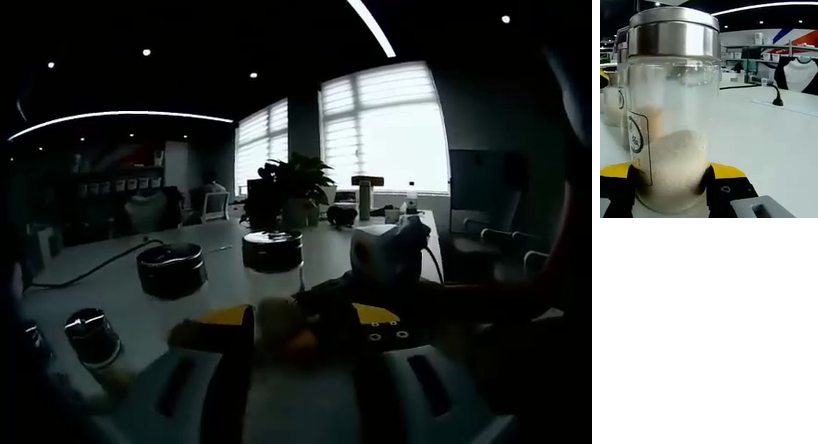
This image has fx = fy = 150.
From the viewpoint of this photo, the seasoning bottle seen at column 673, row 105 is 6.8cm away.
Of the spot at pixel column 795, row 93 and the spot at pixel column 621, row 46, the one farther from the camera is the spot at pixel column 795, row 93.
The picture puts the spot at pixel column 732, row 34 at a depth of 532.2cm.
From the lens, the spot at pixel column 654, row 3 is about 301.6cm away.
Measured from the camera, the spot at pixel column 784, row 111 is 38.4cm away.
Of the spot at pixel column 605, row 154 and the spot at pixel column 654, row 197, the shallower in depth is the spot at pixel column 654, row 197.
The seasoning bottle seen at column 673, row 105 and the spot at pixel column 732, row 34 are 607.9cm apart.
